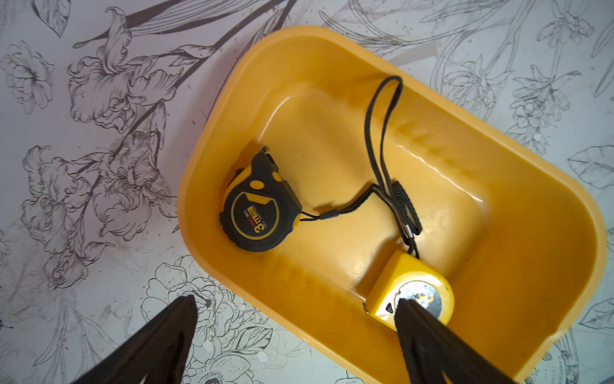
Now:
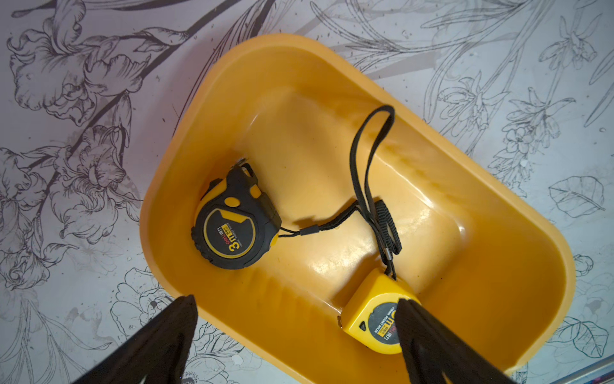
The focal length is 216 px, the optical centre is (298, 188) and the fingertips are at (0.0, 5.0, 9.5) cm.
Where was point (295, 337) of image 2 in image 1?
[321, 319]
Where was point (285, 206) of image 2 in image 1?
[305, 194]
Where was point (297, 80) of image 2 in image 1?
[311, 74]
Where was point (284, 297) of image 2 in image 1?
[308, 284]
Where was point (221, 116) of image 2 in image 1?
[247, 107]
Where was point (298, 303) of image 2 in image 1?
[322, 290]
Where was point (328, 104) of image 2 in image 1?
[340, 94]
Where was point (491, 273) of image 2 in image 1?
[517, 245]
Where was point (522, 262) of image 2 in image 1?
[547, 226]
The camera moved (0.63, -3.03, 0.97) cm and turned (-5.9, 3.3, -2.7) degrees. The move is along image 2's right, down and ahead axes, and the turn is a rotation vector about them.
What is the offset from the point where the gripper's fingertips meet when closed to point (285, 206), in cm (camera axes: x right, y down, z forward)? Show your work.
Match in image 1: (305, 194)
Lens distortion: small
Corrected for the turn = (305, 194) rotated by (5.9, -3.3, 2.7) degrees = (293, 172)
Parallax in y = 172 - 206 = -34 px
Pixels from centre = 172 - 188 = -16 px
Depth = (focal length * move down - pixels from centre * move ahead) / parallax = (216 * (-3.03) - (-16) * 0.97) / (-34) = (-654.48 - (-15.52)) / (-34) = -638.96 / (-34) = 18.8 cm
Right of the camera = (x - centre x) * depth / focal length = (285 - 298) * 18.8 / 216 = -1.1 cm
Down from the camera = (y - centre y) * depth / focal length = (206 - 188) * 18.8 / 216 = 1.6 cm
From the fingertips = (right, down, depth) - fingertips = (-1.1, 1.6, 18.8) - (0.0, 5.0, 9.5) = (-1.1, -3.4, 9.3) cm
If I closed now, would that point be between the fingertips? no
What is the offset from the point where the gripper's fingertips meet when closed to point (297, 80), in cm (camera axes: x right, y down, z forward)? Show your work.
Match in image 1: (311, 74)
Lens distortion: small
Corrected for the turn = (311, 74) rotated by (5.9, -3.3, 2.7) degrees = (305, 45)
Parallax in y = 45 - 80 = -35 px
Pixels from centre = 45 - 188 = -143 px
Depth = (focal length * move down - pixels from centre * move ahead) / parallax = (216 * (-3.03) - (-143) * 0.97) / (-35) = (-654.48 - (-138.71)) / (-35) = -515.77 / (-35) = 14.7 cm
Right of the camera ~ -0.1 cm
Down from the camera ~ -6.9 cm
From the fingertips = (right, down, depth) - fingertips = (-0.1, -6.9, 14.7) - (0.0, 5.0, 9.5) = (-0.1, -11.9, 5.2) cm
If I closed now, would that point be between the fingertips? no
